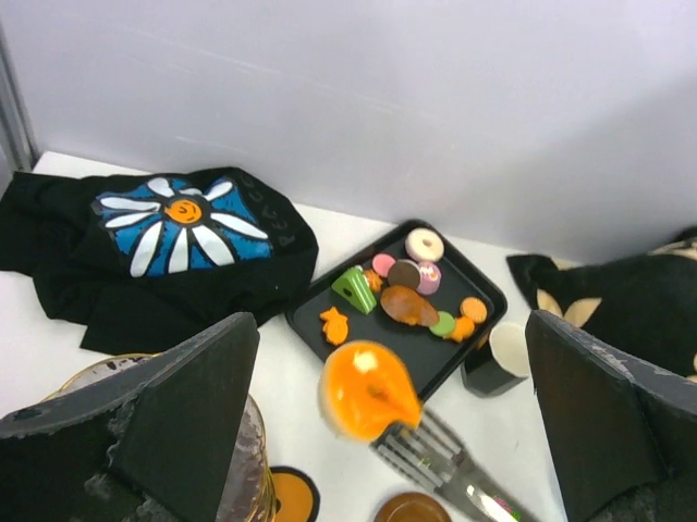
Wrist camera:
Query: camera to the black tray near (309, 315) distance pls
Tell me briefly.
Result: Approximately 0.703 metres.
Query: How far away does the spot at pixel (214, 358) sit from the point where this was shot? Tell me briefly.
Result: Estimated at 0.117 metres.
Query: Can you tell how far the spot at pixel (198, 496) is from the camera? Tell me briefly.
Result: Estimated at 0.108 metres.
